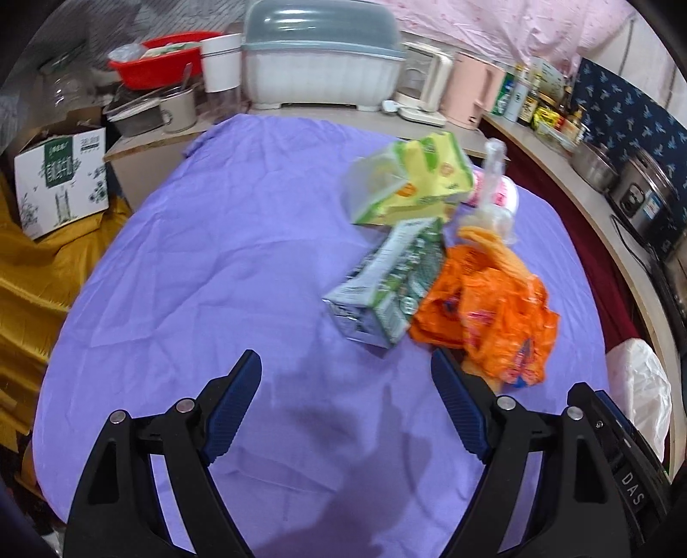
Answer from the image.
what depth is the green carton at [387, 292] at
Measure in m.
The green carton at [387, 292] sits about 0.166 m away.

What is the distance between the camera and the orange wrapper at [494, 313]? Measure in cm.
15.4 cm, roughly.

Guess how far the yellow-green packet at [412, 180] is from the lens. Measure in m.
About 0.235 m from the camera.

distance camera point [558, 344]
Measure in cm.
23.1 cm, roughly.

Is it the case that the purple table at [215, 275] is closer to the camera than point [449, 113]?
yes

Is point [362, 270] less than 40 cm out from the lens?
yes

